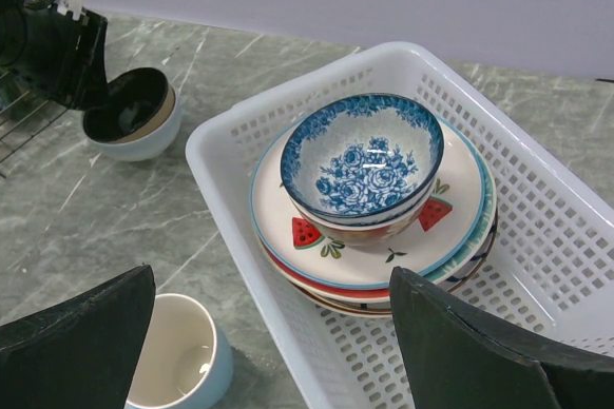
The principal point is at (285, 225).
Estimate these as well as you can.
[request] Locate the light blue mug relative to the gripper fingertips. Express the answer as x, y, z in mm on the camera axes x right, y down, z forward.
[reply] [-85, 110, 231]
